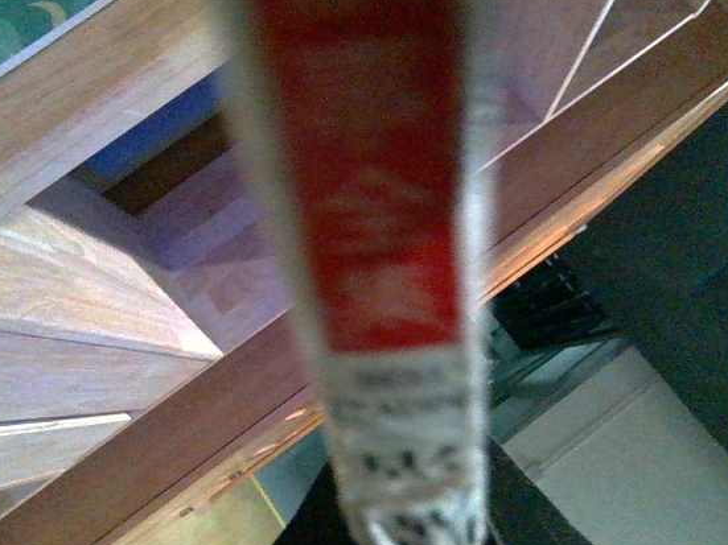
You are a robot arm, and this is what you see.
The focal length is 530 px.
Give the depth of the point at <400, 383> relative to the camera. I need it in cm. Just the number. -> 6.6
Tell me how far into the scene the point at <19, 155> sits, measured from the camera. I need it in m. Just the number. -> 0.265
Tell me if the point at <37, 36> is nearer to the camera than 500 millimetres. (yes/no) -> Yes
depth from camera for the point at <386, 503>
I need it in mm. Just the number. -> 65
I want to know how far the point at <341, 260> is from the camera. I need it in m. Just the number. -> 0.067
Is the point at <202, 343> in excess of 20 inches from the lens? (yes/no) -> Yes
